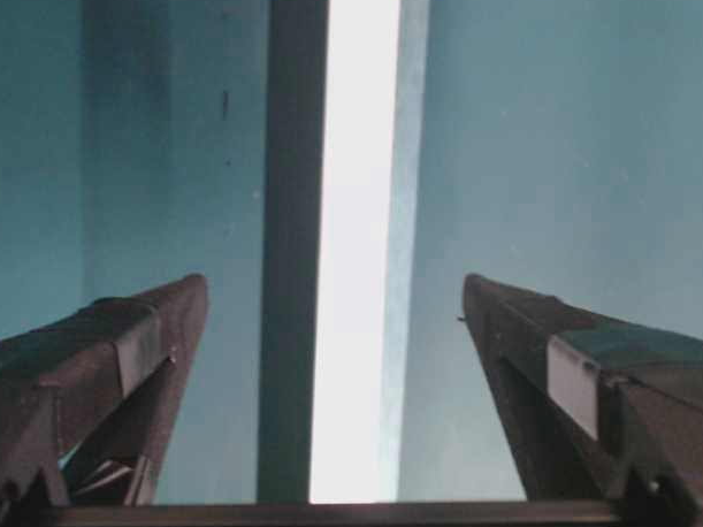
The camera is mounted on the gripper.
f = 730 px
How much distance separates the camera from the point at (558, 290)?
8.0in
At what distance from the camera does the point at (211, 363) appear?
7.5in
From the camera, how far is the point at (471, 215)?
7.8in
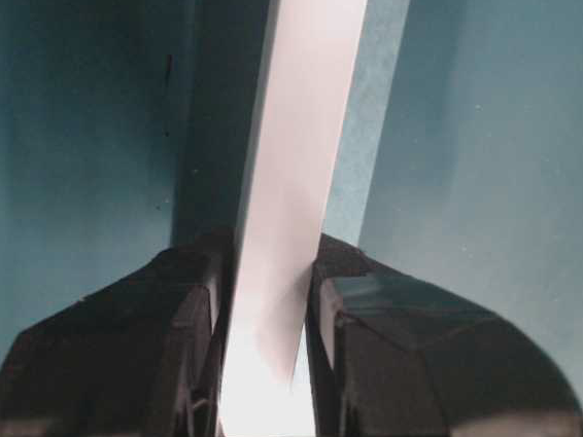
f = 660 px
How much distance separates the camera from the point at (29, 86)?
5.7in
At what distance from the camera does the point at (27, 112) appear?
5.8in
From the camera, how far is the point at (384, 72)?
6.2in
